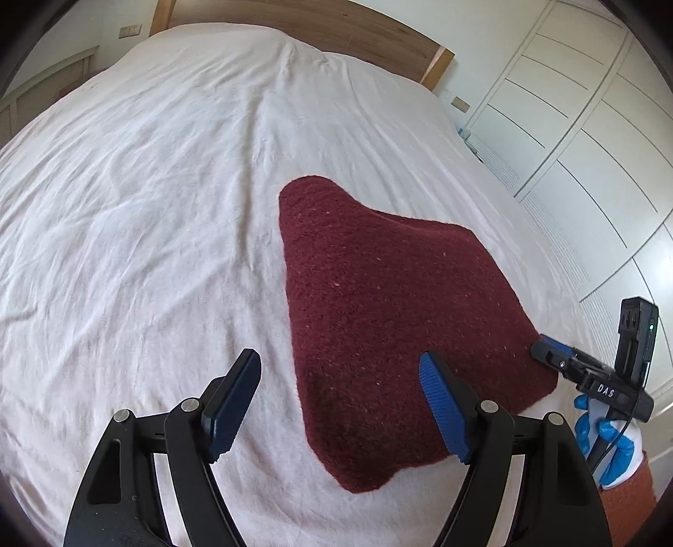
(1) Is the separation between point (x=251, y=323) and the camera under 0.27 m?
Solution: yes
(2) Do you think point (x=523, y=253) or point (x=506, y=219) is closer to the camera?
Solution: point (x=523, y=253)
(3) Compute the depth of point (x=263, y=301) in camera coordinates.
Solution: about 0.183 m
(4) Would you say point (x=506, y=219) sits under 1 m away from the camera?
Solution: yes
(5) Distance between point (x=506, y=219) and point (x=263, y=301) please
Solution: about 0.593 m
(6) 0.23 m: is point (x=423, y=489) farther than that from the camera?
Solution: no
